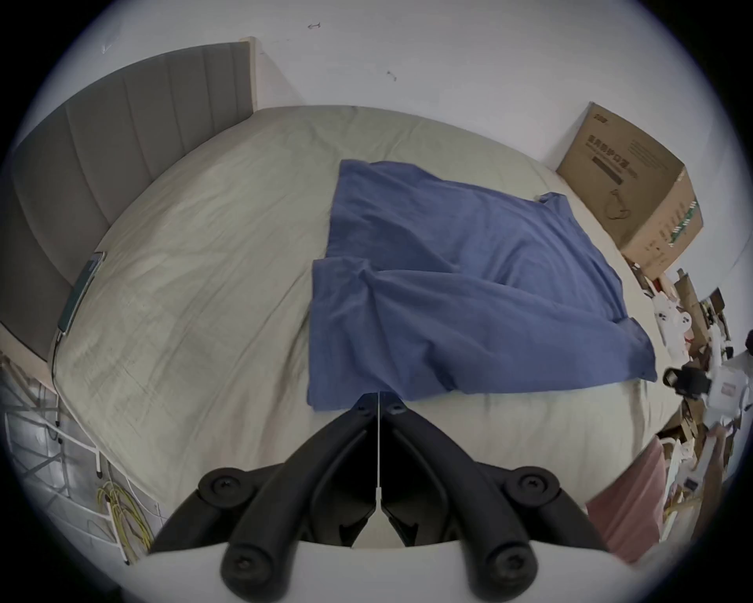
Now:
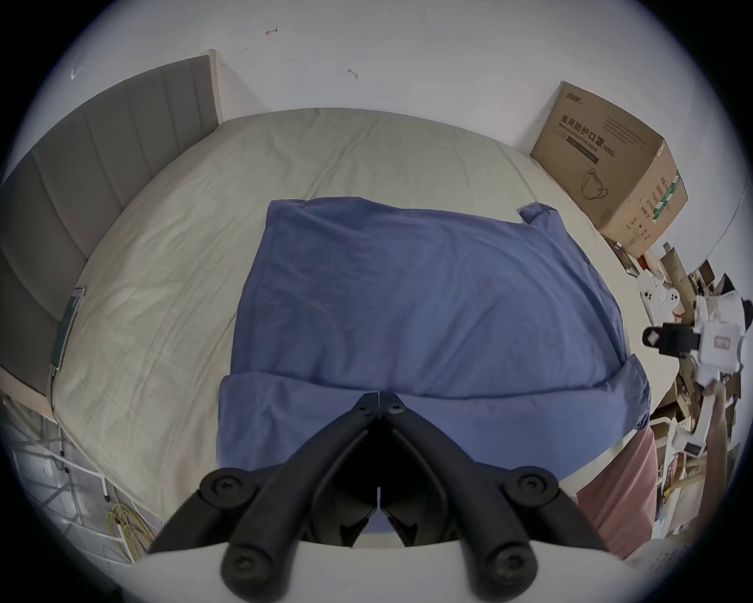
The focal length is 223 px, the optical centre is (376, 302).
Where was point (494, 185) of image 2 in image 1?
[527, 196]
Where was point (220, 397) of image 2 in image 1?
[269, 375]
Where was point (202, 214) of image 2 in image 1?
[247, 190]
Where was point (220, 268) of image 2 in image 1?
[271, 242]
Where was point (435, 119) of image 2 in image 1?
[468, 129]
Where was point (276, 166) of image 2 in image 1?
[323, 154]
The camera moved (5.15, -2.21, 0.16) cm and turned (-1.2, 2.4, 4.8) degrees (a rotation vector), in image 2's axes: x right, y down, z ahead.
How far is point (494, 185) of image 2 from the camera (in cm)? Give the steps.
Match in image 1: (527, 196)
Lens distortion: too large to triangulate
Estimated depth ≈ 43.4 cm
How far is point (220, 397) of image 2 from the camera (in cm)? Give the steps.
Match in image 1: (269, 375)
Lens distortion: too large to triangulate
Estimated depth ≈ 15.3 cm
